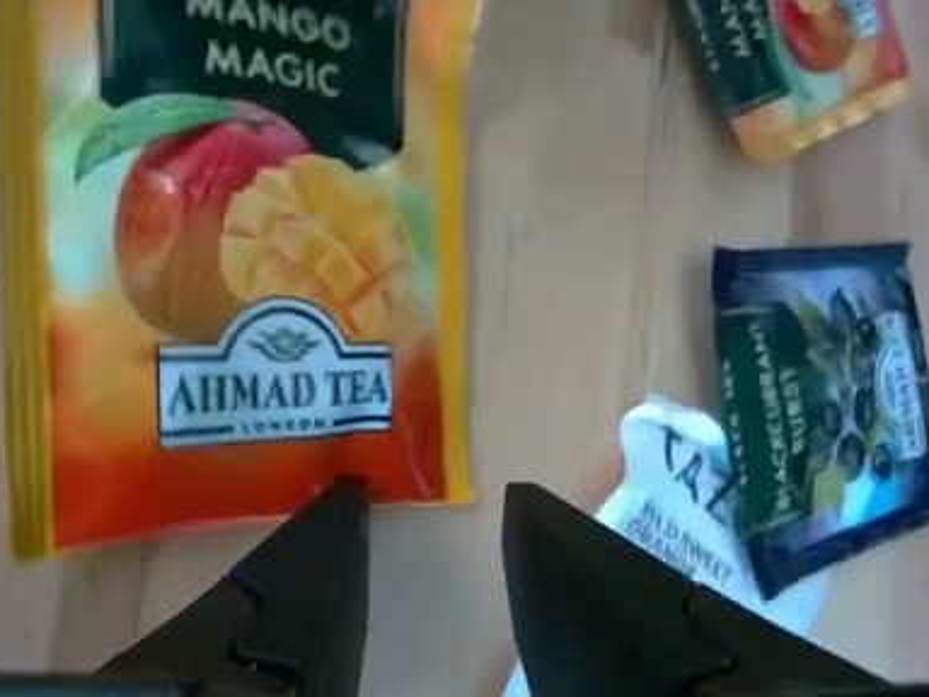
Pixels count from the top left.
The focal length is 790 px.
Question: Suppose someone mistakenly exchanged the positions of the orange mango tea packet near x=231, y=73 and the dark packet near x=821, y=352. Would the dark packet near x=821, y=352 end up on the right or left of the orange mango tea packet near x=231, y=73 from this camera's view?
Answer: left

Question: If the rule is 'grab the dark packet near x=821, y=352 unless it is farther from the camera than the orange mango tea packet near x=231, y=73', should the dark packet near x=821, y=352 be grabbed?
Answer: no

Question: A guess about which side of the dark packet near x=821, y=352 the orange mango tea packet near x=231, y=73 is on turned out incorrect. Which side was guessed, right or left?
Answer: right

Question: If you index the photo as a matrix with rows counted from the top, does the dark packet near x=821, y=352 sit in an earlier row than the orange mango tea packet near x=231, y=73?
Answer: no

